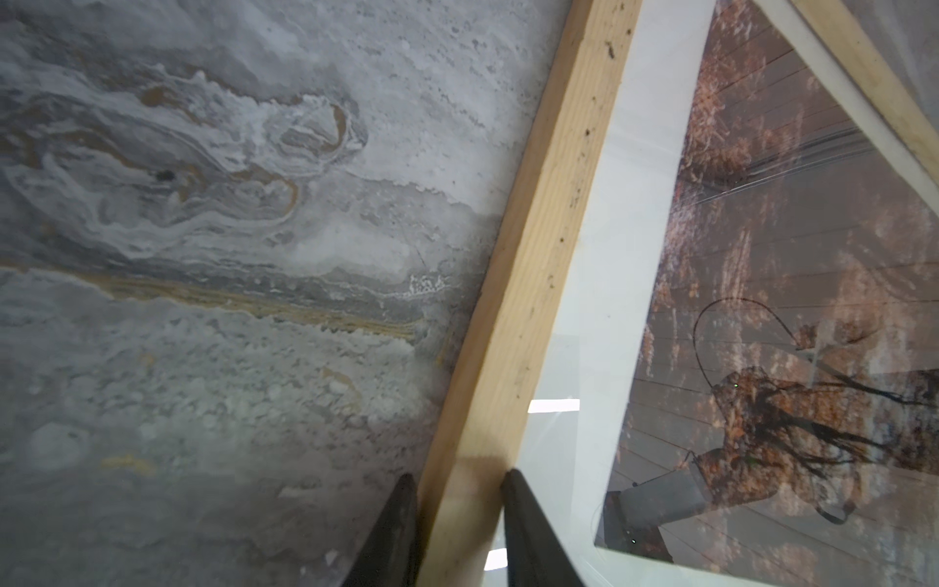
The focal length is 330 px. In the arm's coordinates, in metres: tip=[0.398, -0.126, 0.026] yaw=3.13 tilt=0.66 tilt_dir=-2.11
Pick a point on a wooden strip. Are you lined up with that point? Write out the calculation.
Wooden strip: at (474, 447)
Going straight down, the gripper lands at: (457, 493)
Offset right in the picture ≈ 0.003 m
Offset up in the picture ≈ 0.013 m
Picture right, in the arm's axes = (cos(yaw), sin(yaw)) = (cos(3.13), sin(3.13)) = (-1.000, 0.012)
Picture up, in the arm's axes = (-sin(yaw), cos(yaw)) = (-0.012, -1.000)
Move = offset right × picture right + offset up × picture up = 0.003 × (-1.000, 0.012) + 0.013 × (-0.012, -1.000) = (-0.003, -0.013) m
Goal = tip + move = (0.398, -0.126) + (-0.003, -0.013) = (0.395, -0.139) m
Distance to move = √((-0.003)² + (-0.013)²) = 0.013 m
Lined up (within 0.02 m)? 0.013 < 0.02, so yes
